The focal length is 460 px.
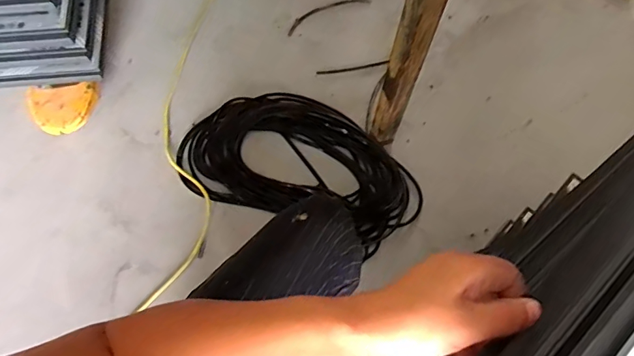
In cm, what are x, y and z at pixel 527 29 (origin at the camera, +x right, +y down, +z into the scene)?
(60.3, -42.7, 130.8)

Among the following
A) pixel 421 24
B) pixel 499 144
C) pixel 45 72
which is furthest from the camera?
pixel 499 144

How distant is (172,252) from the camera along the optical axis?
101.9cm

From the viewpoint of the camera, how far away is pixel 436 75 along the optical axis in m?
1.232

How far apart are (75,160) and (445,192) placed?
0.881 metres

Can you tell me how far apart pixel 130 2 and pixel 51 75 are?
1.279 ft

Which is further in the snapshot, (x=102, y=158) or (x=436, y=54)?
(x=436, y=54)

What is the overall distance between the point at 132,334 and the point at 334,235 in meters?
0.310

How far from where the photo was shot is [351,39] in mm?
1281

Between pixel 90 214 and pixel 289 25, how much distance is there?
71.1 centimetres

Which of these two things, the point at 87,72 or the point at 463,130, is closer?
the point at 87,72

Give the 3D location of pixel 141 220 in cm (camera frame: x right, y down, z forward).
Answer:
(-40.0, 9.7, 104.2)

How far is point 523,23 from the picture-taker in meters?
1.314

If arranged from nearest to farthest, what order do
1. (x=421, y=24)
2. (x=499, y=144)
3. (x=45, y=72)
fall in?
(x=421, y=24), (x=45, y=72), (x=499, y=144)

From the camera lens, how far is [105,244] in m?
1.021

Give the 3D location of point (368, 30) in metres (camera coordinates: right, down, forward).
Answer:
(0.146, -0.414, 1.286)

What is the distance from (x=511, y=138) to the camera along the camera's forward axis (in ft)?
3.868

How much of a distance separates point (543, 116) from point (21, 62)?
1.251 m

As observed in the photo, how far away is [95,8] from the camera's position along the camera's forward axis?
1032mm

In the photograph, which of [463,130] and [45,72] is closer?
[45,72]

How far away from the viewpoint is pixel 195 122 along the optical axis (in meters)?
1.164

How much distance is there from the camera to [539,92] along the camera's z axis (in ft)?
4.070

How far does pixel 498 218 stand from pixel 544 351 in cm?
85.2
